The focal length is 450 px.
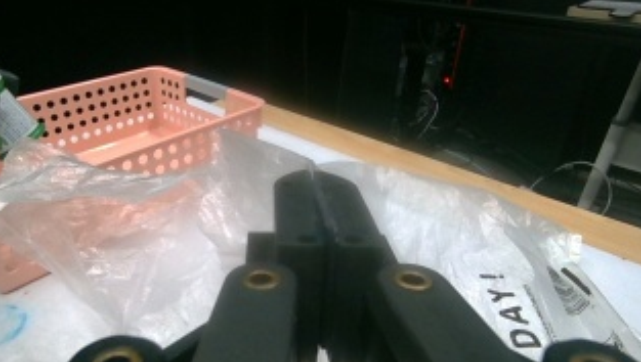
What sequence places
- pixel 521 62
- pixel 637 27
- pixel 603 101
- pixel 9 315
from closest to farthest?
pixel 9 315, pixel 637 27, pixel 603 101, pixel 521 62

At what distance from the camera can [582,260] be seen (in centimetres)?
38.0

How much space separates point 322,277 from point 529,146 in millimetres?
1852

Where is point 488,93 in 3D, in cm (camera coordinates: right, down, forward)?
(66.2, -34.9, 185.9)

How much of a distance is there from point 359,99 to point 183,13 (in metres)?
0.683

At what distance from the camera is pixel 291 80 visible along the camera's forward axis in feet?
5.028

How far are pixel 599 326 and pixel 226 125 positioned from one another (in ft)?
1.062

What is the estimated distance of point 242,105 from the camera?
18.33 inches

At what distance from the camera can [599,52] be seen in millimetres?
1495

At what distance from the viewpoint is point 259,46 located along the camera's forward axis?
144.1 cm

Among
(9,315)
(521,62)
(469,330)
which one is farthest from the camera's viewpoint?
(521,62)

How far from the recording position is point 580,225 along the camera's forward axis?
0.447 m

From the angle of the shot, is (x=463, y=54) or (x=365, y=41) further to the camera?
(x=463, y=54)

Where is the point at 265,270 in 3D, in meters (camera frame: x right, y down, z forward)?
(-0.009, 0.015, 0.073)

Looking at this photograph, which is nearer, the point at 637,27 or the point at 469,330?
the point at 469,330

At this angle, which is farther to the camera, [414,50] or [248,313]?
[414,50]

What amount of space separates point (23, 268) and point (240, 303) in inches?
12.84

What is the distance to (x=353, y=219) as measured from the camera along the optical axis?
91mm

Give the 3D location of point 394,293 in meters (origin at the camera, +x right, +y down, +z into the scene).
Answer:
(0.011, 0.017, 0.070)

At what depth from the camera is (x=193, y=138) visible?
39.3cm

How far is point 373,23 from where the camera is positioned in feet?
5.031

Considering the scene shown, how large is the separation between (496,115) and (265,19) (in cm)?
100.7

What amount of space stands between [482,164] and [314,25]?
871mm
